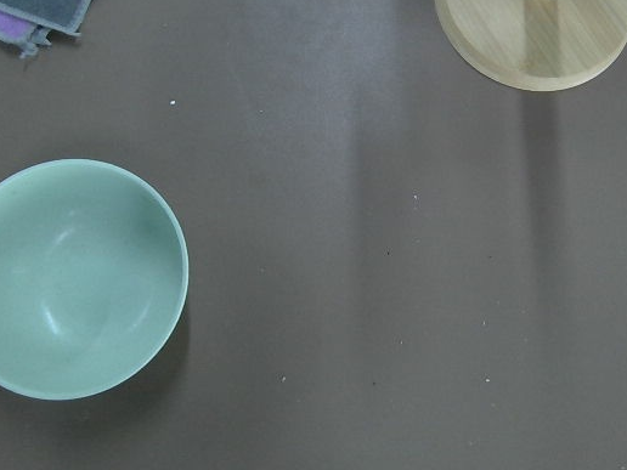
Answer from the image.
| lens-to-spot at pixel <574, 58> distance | 398 millimetres |
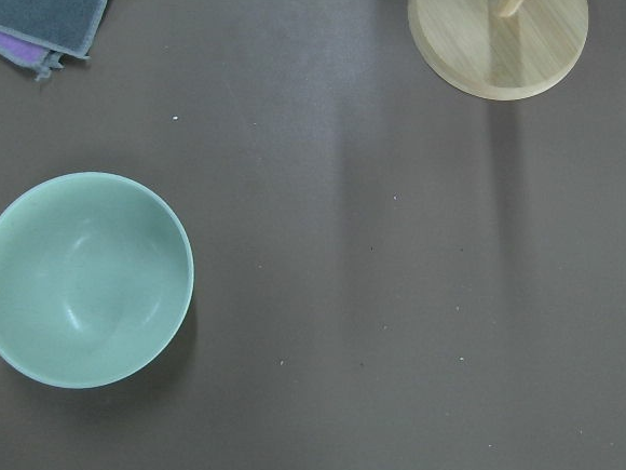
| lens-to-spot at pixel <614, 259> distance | 385 millimetres |
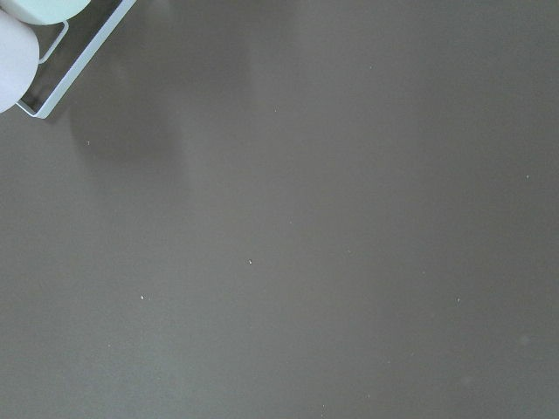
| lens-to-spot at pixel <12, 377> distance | 399 millimetres |
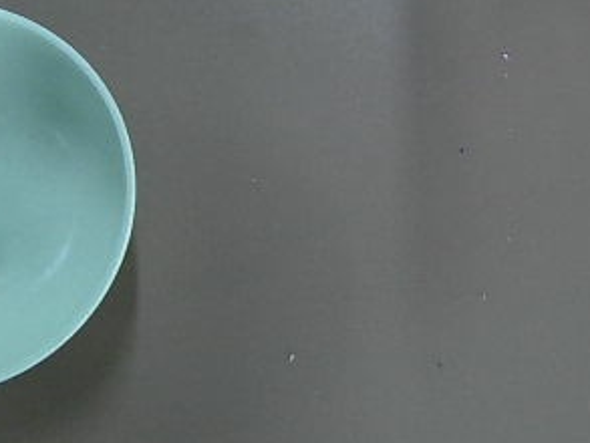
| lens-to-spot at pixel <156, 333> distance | 379 millimetres |
